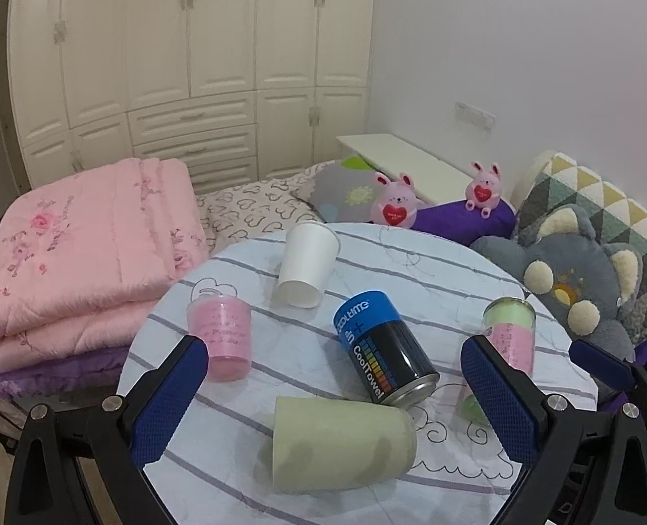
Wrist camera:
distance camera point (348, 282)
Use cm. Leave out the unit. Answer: 39.2
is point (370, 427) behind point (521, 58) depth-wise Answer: no
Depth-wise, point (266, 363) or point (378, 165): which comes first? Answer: point (266, 363)
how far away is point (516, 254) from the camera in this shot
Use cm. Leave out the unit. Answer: 74.8
